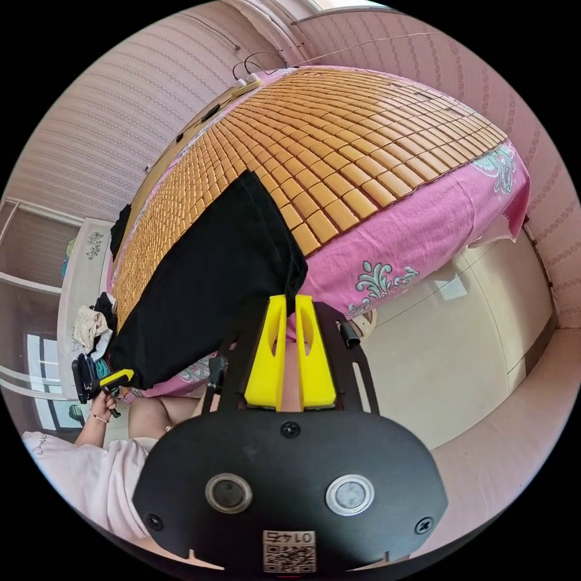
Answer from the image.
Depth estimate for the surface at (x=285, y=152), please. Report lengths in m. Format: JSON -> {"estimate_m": 0.24}
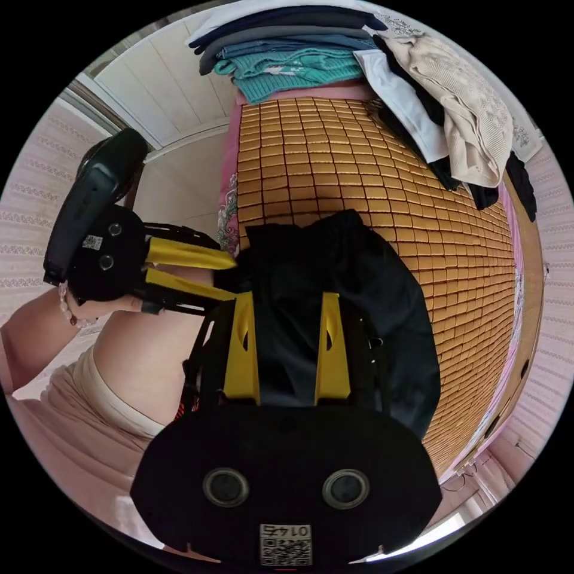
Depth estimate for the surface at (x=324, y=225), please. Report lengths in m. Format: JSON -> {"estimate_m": 0.26}
